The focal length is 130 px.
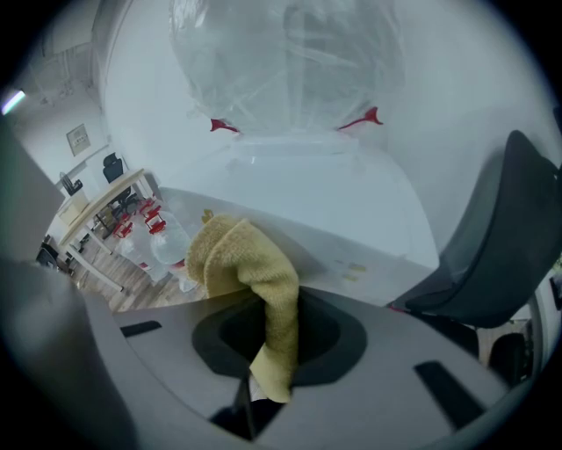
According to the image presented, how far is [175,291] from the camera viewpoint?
788mm

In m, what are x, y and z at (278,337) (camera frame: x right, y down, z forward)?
(-0.001, 0.086, 0.082)

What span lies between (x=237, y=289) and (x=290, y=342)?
59 mm

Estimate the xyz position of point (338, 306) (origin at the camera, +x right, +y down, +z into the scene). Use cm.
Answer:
(3.4, 4.9, 6.7)

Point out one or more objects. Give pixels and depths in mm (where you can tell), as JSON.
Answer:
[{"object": "bottle", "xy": [282, 62]}, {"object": "white dispenser", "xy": [315, 198]}, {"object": "cloth", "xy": [249, 269], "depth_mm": 84}]

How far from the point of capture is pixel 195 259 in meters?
0.089

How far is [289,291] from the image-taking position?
0.082 m

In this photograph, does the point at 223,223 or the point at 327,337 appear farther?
the point at 223,223

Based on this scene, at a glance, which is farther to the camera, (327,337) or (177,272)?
(177,272)

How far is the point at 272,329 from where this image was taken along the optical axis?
82 millimetres

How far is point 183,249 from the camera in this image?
2.346ft

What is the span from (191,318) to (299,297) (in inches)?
2.66

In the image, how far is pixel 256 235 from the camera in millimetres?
90

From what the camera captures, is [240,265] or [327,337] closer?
[327,337]

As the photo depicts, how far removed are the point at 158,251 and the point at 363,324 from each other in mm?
967

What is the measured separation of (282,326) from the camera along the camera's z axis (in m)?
0.081

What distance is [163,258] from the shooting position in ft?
2.114

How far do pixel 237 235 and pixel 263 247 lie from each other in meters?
0.020
